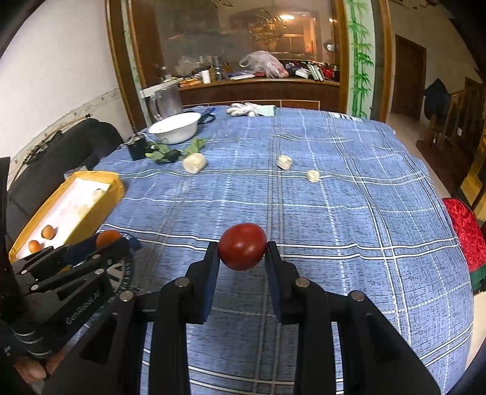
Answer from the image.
If an editor dragged the two together until they overlapped, respecting occlusion by depth, which of the pale lumps or the red tomato near [242, 246] would get covered? The pale lumps.
If both were the same real size, which would look smaller in the photo: the pale lumps or the red tomato near [242, 246]? The pale lumps.
If objects in the photo were listed from top to bottom, which of the pale lumps or the red tomato near [242, 246] would come later? The red tomato.
